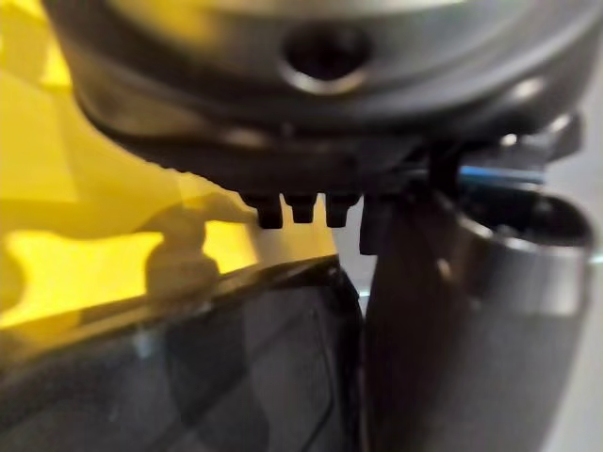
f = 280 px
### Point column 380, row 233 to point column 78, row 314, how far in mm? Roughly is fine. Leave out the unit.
100

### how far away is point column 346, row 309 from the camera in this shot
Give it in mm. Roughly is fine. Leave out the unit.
139

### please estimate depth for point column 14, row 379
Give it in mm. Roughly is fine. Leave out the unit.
60

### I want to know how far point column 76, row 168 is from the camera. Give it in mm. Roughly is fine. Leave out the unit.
85

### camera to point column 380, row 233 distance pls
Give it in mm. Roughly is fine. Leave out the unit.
108

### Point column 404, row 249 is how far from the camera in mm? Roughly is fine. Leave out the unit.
66

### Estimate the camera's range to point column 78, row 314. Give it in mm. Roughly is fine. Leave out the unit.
81

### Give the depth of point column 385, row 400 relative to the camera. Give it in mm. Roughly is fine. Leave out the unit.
77

